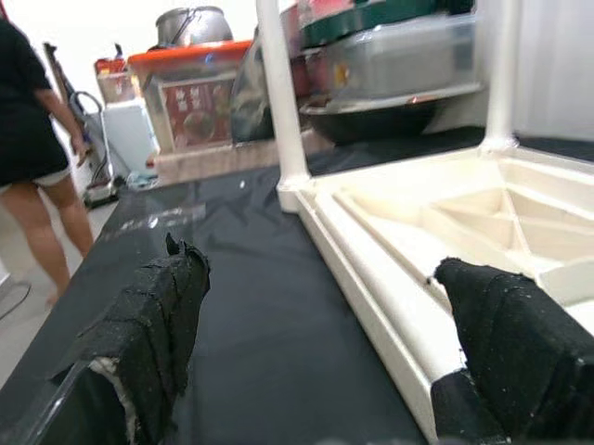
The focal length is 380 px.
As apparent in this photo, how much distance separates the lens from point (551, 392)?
6.3 centimetres

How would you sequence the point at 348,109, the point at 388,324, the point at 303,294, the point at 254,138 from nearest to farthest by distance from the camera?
the point at 388,324 → the point at 303,294 → the point at 348,109 → the point at 254,138

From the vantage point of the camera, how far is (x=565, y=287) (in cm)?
25.7

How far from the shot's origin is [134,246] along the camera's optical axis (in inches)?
19.16

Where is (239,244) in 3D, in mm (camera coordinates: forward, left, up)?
(453, 73, -25)

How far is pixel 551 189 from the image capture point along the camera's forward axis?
0.45 meters

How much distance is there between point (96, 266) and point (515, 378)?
1.546 feet

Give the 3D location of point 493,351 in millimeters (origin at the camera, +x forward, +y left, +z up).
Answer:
(79, -40, -27)

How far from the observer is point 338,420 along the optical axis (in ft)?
0.71

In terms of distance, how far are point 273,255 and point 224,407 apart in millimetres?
199

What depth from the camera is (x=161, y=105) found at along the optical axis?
1041 millimetres

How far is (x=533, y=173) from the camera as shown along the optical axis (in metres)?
0.48

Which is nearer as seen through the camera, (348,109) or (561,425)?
(561,425)

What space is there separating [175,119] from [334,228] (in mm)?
822

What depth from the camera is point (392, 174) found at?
1.805 ft

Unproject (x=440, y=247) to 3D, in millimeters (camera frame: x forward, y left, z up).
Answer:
(372, -136, -24)

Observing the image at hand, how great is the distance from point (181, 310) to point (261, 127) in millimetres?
1044

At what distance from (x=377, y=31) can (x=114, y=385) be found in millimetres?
837

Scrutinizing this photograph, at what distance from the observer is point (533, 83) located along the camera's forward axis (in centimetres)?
72.1

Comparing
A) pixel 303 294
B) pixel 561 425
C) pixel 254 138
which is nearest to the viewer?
pixel 561 425

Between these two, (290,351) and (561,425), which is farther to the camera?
(290,351)

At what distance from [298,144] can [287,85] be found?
0.253ft

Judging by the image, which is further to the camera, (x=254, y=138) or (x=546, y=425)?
(x=254, y=138)
